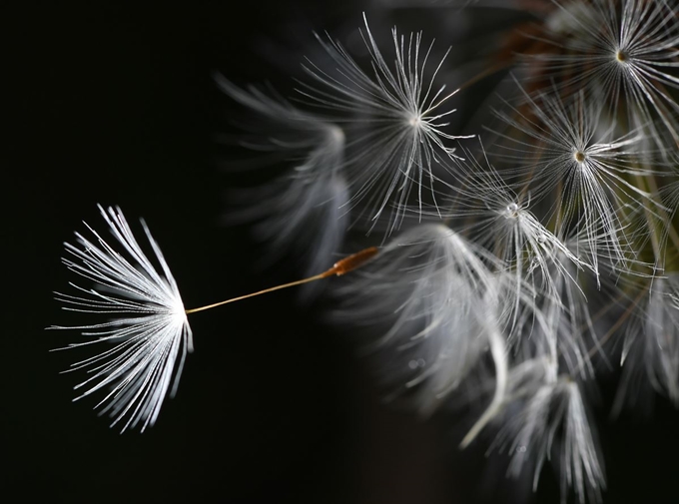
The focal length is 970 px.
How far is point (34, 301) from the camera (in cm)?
6.2
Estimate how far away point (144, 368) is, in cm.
4.8
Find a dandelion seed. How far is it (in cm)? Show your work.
Location: (140, 319)
Edge pixels: (71, 367), (373, 248)
Apparent span = √((373 - 71)² + (367 - 248)²) = 325 px
Physical span ≈ 1.6 cm
Distance from the camera = focal length · physical span / apparent span = 970 · 1.6 / 325 = 4.8 cm
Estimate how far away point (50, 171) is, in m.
0.063
